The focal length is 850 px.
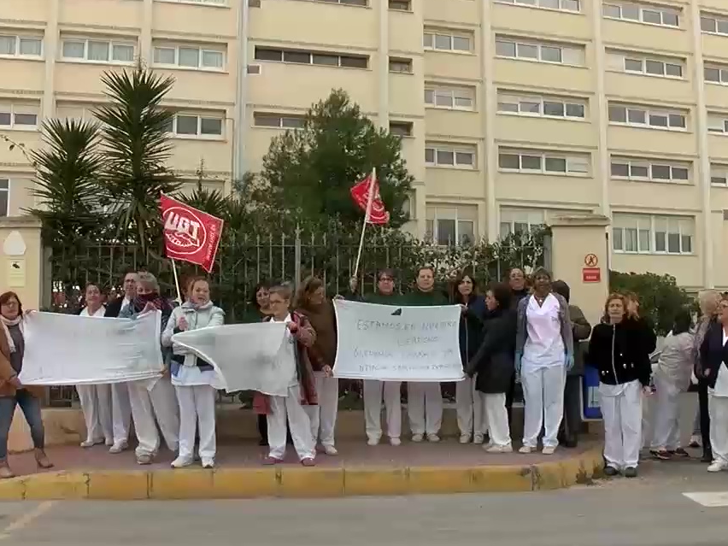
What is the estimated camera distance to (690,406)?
45.2 feet

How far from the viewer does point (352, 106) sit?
90.8ft

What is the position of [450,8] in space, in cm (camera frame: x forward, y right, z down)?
(3734, 383, -1170)

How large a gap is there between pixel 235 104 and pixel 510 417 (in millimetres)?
24723

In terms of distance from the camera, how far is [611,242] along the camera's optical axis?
3896cm

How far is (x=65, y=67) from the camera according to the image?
102 ft

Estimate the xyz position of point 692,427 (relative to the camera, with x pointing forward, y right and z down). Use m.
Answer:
(12.32, 4.76, 2.24)

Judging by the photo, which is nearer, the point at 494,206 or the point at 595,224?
the point at 595,224

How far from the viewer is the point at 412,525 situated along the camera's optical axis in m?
6.66

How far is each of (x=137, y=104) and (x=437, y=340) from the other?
4.79m

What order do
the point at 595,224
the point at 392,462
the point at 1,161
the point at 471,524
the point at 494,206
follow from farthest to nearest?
the point at 494,206 > the point at 1,161 > the point at 595,224 > the point at 392,462 > the point at 471,524

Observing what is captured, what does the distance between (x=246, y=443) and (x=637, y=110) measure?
116 feet

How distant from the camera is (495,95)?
37572 millimetres

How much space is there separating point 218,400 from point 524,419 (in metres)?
3.40

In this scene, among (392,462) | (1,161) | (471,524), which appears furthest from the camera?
(1,161)

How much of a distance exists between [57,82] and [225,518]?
27.4 m

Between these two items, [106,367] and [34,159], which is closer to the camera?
[106,367]

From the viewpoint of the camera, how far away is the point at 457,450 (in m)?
9.17

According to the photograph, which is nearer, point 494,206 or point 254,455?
point 254,455

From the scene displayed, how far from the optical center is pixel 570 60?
129 ft

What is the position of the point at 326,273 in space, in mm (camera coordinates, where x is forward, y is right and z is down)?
(10213, -446, 10)

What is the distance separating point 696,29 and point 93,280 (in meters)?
38.5

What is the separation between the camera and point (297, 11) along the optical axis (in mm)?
33212
